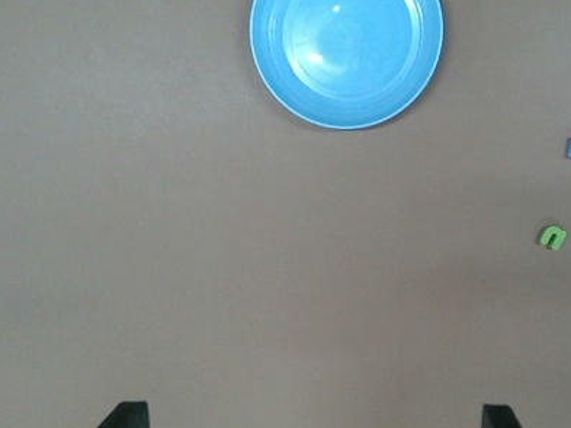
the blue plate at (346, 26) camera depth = 23.5 inches
